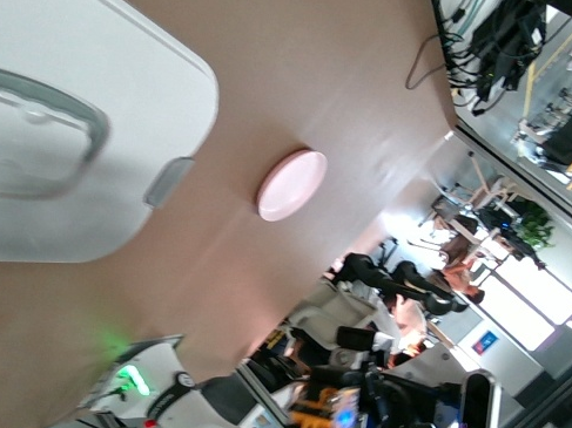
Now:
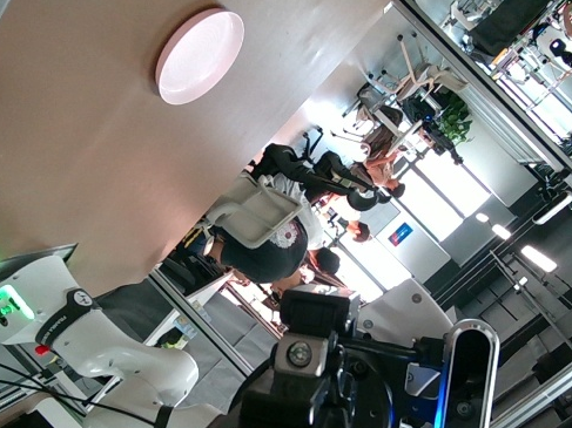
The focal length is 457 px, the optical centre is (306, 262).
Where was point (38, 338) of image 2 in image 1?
[148, 413]
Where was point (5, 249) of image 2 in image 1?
[132, 335]
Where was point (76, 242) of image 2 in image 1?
[184, 333]
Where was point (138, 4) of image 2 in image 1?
[250, 152]
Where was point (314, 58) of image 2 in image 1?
[385, 179]
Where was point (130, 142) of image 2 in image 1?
[234, 251]
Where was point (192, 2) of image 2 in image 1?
[287, 147]
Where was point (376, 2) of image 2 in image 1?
[437, 133]
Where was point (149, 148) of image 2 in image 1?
[248, 255]
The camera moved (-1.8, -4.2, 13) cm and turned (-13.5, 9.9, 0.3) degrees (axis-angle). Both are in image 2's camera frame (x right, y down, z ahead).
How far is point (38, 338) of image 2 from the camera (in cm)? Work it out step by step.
Match in image 1: (148, 413)
Lens distortion: small
Corrected for the turn = (148, 413) rotated by (13.5, -9.9, -0.3) degrees = (64, 308)
Disparity in y = 308 − 338 = -30 px
Pixels from centre = 308 − 262 = 46 px
Depth = (focal length × move down − pixels from centre × move ahead) / disparity = (457 × (-4.2) − 46 × 13) / (-30) = (-1919.4 − 598) / (-30) = -2517.4 / (-30) = 83.9 cm
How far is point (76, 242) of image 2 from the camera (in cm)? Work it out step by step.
Match in image 1: (184, 333)
Lens distortion: small
Corrected for the turn = (184, 333) rotated by (13.5, -9.9, -0.3) degrees = (96, 226)
Disparity in x = 96 − 76 = 20 px
Pixels from centre = 96 − 306 = -210 px
Depth = (focal length × move right − pixels from centre × move ahead) / disparity = (457 × (-1.8) − (-210) × 13) / 20 = (-822.6 − (-2730)) / 20 = 1907.4 / 20 = 95.4 cm
